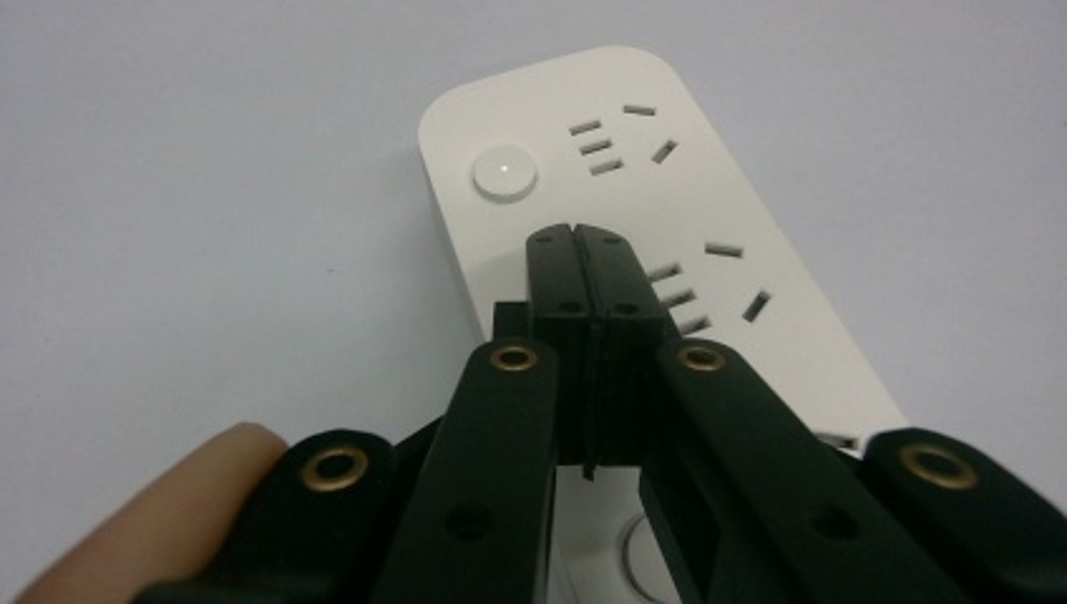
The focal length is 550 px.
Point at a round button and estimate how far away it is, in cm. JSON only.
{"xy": [504, 174], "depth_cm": 12.9}
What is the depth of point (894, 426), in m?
0.099
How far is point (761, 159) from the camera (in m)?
0.168
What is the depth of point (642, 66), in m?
0.146
